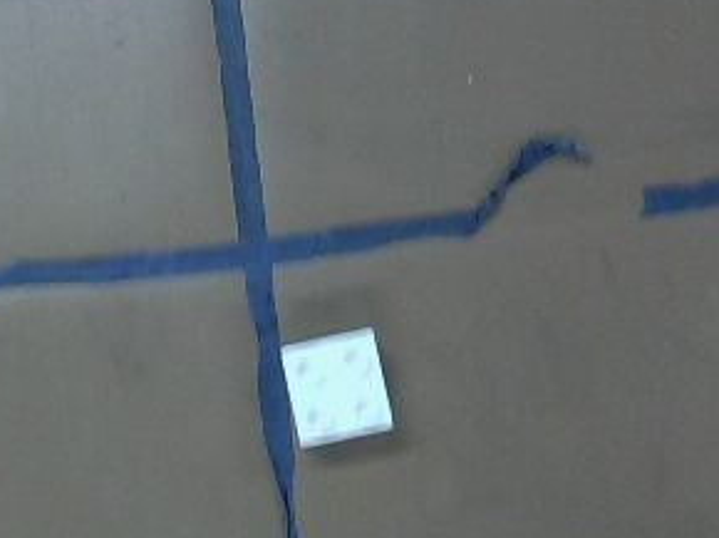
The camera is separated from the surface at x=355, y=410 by 38.3 centimetres.
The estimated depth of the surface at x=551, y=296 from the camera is 41.3 centimetres.
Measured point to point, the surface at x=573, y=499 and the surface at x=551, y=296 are 7.0 centimetres apart.
